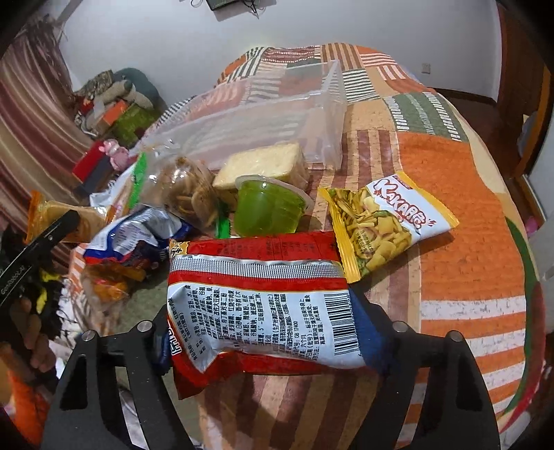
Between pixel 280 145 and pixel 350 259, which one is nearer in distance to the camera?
pixel 350 259

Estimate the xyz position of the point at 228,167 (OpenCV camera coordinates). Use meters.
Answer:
(-0.039, -0.056, 0.184)

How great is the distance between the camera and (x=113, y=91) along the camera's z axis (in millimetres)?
1077

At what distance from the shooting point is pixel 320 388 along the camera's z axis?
0.088 metres

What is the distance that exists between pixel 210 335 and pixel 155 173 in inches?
5.20

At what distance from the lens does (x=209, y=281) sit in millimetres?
85

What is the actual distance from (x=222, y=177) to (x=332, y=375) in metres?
0.166

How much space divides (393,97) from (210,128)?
25.9 centimetres

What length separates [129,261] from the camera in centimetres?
14.9

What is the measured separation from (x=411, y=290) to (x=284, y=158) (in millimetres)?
134

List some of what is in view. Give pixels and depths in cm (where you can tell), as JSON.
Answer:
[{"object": "patchwork quilt", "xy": [467, 242]}, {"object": "green jelly cup", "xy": [267, 208], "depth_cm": 13.3}, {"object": "yellow Kakabe packet", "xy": [384, 218], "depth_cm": 10.9}, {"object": "bread slice", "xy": [263, 163], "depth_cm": 17.1}, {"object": "clear plastic bin", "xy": [277, 104]}]

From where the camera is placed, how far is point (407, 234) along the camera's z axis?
100mm

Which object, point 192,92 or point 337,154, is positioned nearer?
point 337,154

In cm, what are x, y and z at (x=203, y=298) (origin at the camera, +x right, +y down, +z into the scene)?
(-2.7, 2.7, 8.0)

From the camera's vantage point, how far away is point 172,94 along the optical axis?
4.539ft

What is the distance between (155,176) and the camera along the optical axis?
0.486ft

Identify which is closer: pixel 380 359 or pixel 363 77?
pixel 380 359

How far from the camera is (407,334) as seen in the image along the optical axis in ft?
0.206
